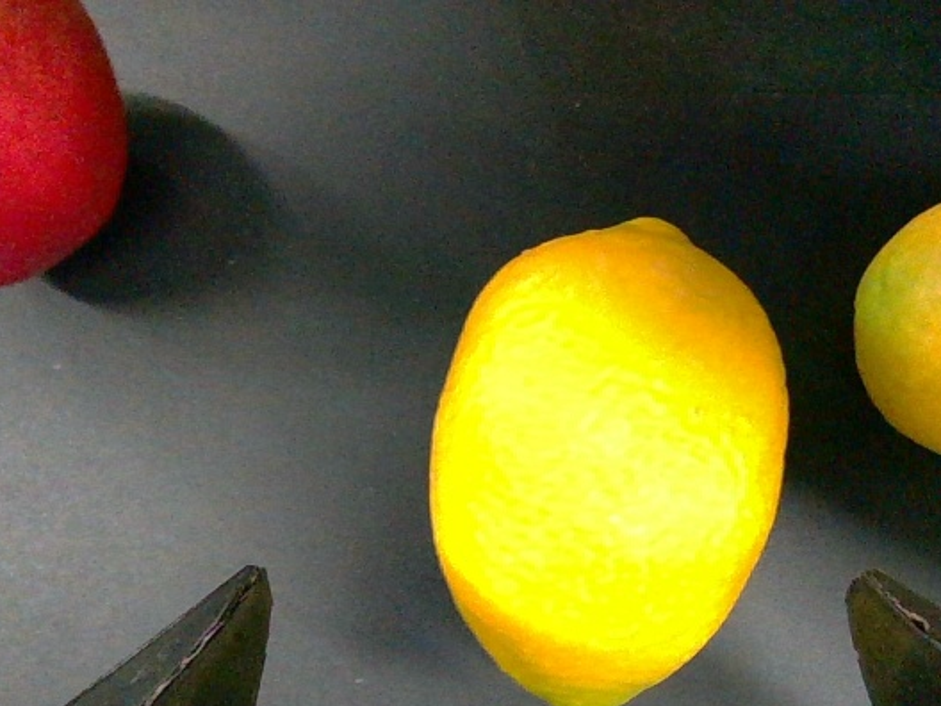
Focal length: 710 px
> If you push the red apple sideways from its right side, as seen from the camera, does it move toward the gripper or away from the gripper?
Away from the gripper
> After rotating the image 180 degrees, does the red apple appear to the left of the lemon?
No
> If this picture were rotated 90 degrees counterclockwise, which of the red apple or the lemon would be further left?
The red apple
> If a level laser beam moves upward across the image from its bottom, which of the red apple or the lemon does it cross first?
The lemon
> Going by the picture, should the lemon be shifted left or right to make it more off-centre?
Right
